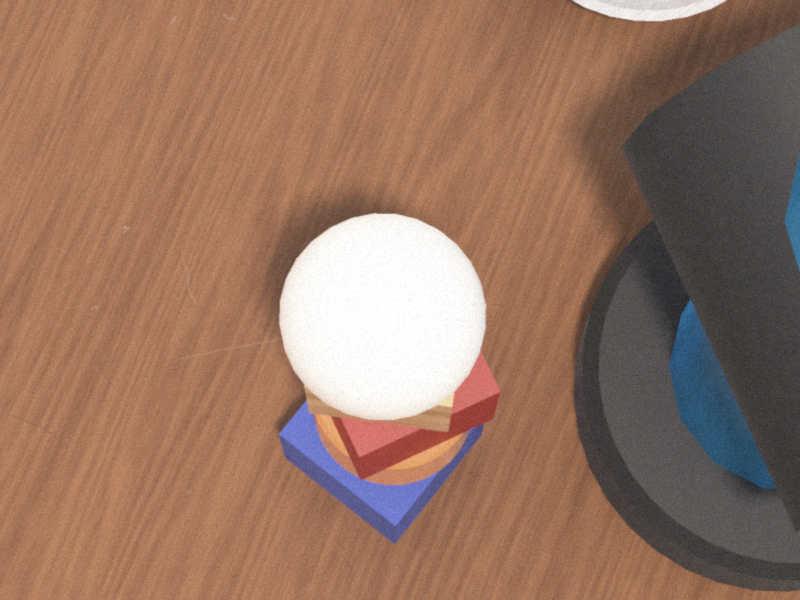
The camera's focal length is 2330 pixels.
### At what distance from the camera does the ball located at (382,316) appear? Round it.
18 inches.

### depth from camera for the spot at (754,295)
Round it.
18 inches.

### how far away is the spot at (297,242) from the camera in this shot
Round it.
25 inches.

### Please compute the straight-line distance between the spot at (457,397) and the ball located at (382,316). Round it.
3 inches.

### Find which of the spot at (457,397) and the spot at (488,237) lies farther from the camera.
The spot at (488,237).

